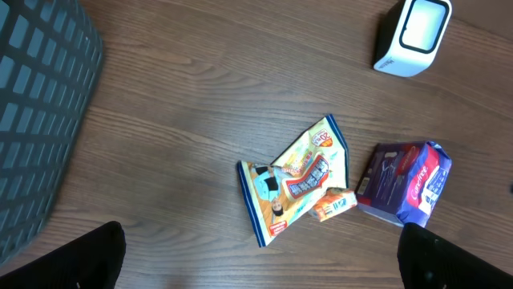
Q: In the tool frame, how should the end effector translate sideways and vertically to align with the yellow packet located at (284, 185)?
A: Right 4.2 cm and down 17.1 cm
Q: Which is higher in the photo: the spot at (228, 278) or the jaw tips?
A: The jaw tips
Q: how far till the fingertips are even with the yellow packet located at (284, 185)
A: 27.7 cm
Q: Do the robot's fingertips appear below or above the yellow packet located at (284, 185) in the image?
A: Below
